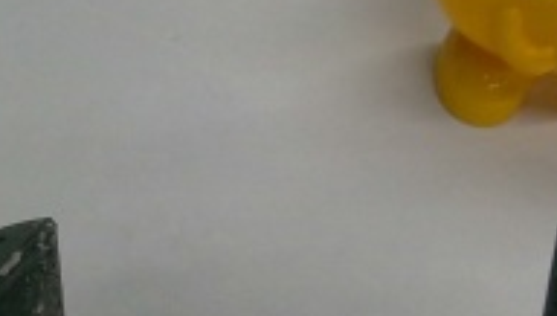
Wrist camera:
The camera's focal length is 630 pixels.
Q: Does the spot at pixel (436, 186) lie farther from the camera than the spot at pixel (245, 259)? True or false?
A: true
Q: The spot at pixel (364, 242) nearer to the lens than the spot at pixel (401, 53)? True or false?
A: true
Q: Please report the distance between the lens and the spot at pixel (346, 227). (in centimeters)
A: 18.7 cm.
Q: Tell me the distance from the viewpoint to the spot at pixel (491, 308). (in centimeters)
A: Roughly 17.7 cm.
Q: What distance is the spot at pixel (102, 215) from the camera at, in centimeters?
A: Depth: 17.6 cm.
